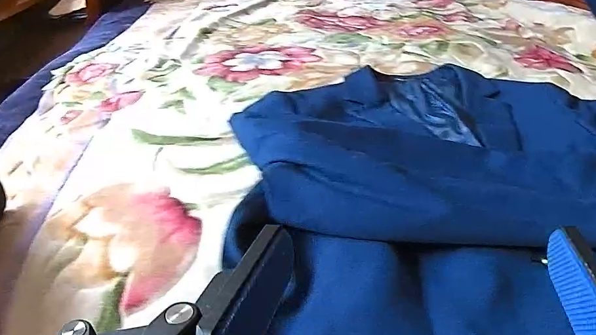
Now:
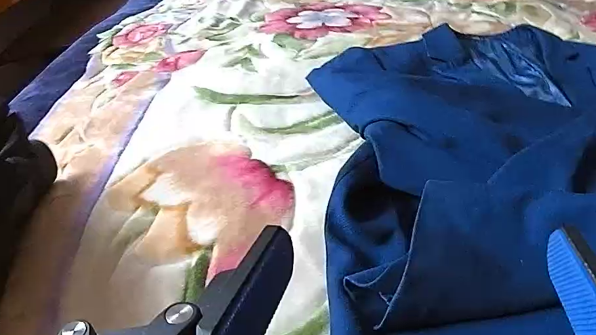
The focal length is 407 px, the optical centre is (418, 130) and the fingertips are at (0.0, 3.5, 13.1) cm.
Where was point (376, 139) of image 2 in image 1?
[267, 180]
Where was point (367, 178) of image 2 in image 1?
[258, 216]
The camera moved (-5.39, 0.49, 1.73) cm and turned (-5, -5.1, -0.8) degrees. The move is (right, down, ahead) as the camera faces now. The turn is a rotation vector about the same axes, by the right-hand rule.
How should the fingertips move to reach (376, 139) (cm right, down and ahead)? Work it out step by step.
Same point in image 1: (267, 180)
Lens distortion: too large to triangulate
Estimated depth ≈ 26.1 cm
Right of the camera = (x - centre x) · depth / focal length = (376 - 418) · 26.1 / 407 = -2.7 cm
Down from the camera = (y - centre y) · depth / focal length = (139 - 130) · 26.1 / 407 = 0.6 cm
From the fingertips = (right, down, depth) - fingertips = (-2.7, 0.6, 26.1) - (0.0, 3.5, 13.1) = (-2.7, -2.9, 13.0) cm
Is that point where the fingertips would close? no
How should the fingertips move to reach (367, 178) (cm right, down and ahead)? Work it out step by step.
Same point in image 1: (258, 216)
Lens distortion: too large to triangulate
Estimated depth ≈ 24.9 cm
Right of the camera = (x - centre x) · depth / focal length = (367 - 418) · 24.9 / 407 = -3.1 cm
Down from the camera = (y - centre y) · depth / focal length = (178 - 130) · 24.9 / 407 = 2.9 cm
From the fingertips = (right, down, depth) - fingertips = (-3.1, 2.9, 24.9) - (0.0, 3.5, 13.1) = (-3.1, -0.6, 11.8) cm
Is that point where the fingertips would close? no
